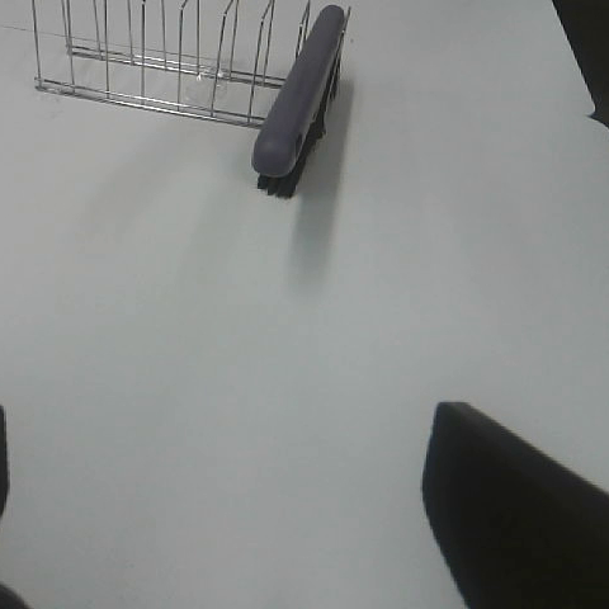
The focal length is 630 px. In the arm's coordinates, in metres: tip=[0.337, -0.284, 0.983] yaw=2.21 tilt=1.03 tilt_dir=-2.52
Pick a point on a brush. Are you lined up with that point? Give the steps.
Brush: pixel (300, 89)
Where the gripper would land if lowered vertically: below the image
Gap right in the image ≈ 0.077 m
Gap up in the image ≈ 0.363 m
Image right, in the arm's axes = (cos(yaw), sin(yaw)) = (cos(2.21), sin(2.21)) = (-0.597, 0.803)
Image up, in the arm's axes = (-sin(yaw), cos(yaw)) = (-0.803, -0.597)
Move = gap right × image right + gap up × image up = 0.077 × (-0.597, 0.803) + 0.363 × (-0.803, -0.597) = (-0.337, -0.155) m
New position = tip + move = (0.337, -0.284) + (-0.337, -0.155) = (0.000, -0.439) m
Distance to move = √((-0.337)² + (-0.155)²) = 0.371 m
Lined up (within 0.02 m)? 0.371 ≥ 0.02, so no
